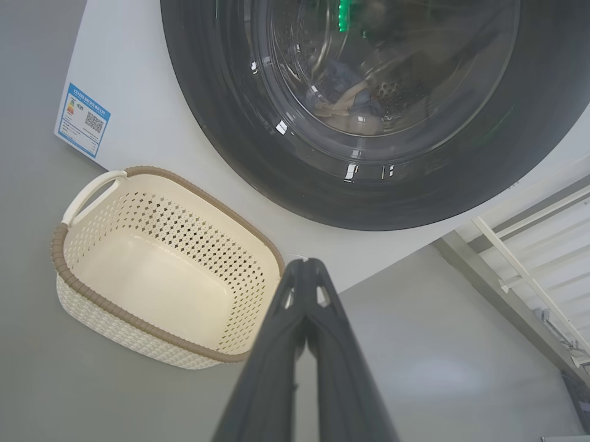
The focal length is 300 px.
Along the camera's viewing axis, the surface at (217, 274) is 22 inches out.
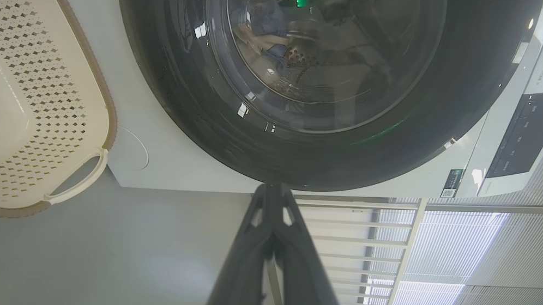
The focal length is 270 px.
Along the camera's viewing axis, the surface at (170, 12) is 12 inches out.
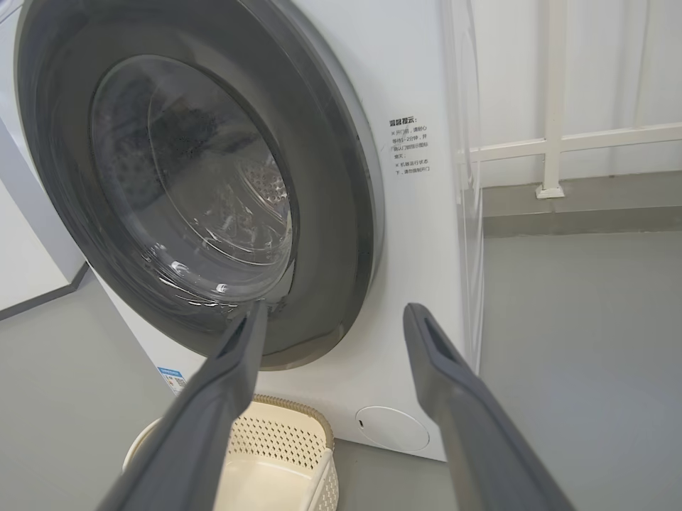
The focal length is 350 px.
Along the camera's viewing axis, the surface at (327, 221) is 12 inches out.
